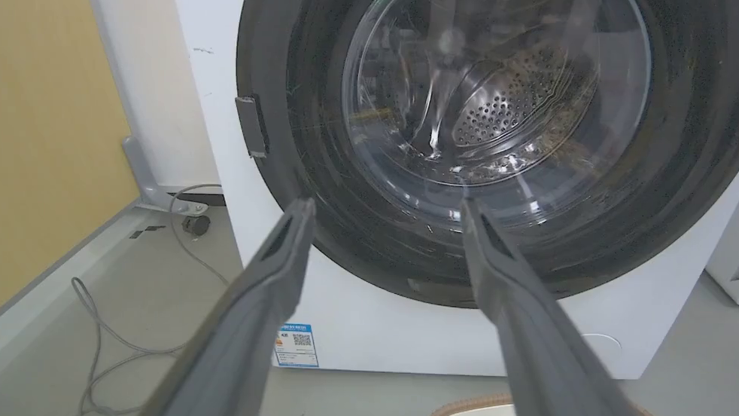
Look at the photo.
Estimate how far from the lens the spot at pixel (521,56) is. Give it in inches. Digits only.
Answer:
14.3
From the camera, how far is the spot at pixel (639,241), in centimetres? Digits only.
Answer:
37.9
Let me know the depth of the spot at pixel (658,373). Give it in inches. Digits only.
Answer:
23.9
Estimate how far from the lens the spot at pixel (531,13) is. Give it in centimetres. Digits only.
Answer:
33.1
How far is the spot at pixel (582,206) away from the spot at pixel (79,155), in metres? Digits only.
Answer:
1.032
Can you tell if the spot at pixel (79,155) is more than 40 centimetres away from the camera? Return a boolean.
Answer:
true
